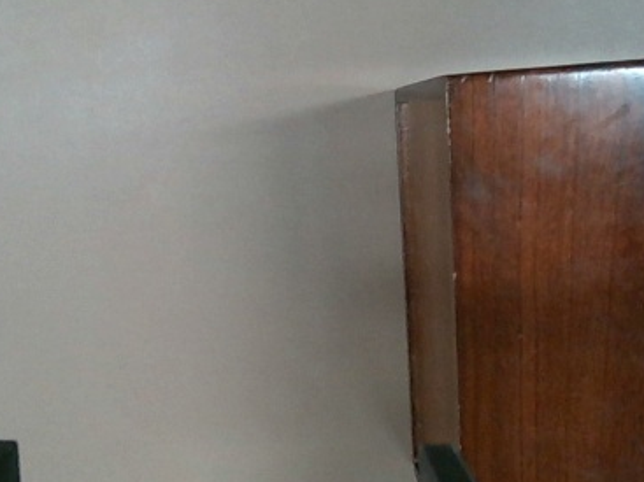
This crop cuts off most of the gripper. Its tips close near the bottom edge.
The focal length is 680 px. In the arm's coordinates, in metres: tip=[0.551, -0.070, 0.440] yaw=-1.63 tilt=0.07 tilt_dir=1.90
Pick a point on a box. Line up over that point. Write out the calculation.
Box: pixel (643, 321)
Spot straight below the gripper: (283, 235)
Error right in the image ≈ 0.212 m
Error up in the image ≈ -0.025 m
Image right, in the arm's axes = (cos(yaw), sin(yaw)) = (cos(-1.63), sin(-1.63)) = (-0.059, -0.998)
Image up, in the arm's axes = (-sin(yaw), cos(yaw)) = (0.998, -0.059)
Move = error right × image right + error up × image up = 0.212 × (-0.059, -0.998) + (-0.025) × (0.998, -0.059) = (-0.037, -0.210) m
Target = tip + move = (0.551, -0.070) + (-0.037, -0.210) = (0.514, -0.280) m
Distance to move = √((-0.037)² + (-0.210)²) = 0.213 m
Lined up before moving (within 0.02 m)? 0.213 ≥ 0.02, so no
